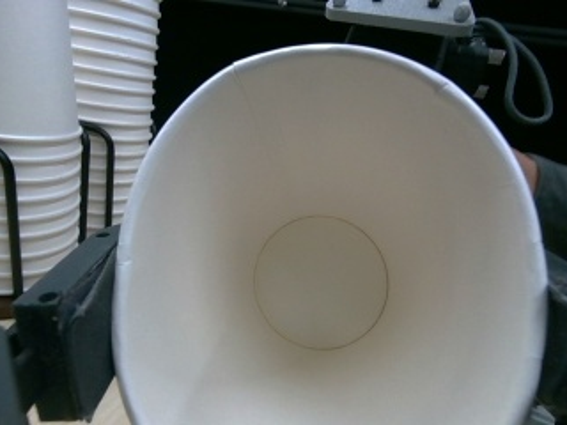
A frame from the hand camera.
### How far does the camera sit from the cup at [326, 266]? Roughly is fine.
approximately 12cm

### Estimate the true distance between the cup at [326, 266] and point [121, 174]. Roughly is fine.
approximately 25cm

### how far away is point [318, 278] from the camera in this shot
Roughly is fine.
approximately 12cm

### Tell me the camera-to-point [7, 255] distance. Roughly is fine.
approximately 24cm

